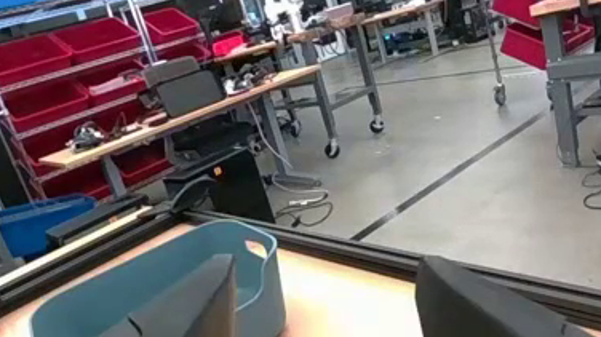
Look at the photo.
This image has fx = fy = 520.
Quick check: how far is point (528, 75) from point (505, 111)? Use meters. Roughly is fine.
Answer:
Estimated: 1.01m.
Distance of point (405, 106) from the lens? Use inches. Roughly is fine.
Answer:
I'd estimate 190in.
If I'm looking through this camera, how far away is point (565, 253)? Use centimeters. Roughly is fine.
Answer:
Depth: 198cm.
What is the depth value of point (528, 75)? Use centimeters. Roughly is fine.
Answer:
466cm.
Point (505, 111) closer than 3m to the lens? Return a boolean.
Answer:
false
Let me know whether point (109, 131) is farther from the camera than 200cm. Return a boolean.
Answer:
true
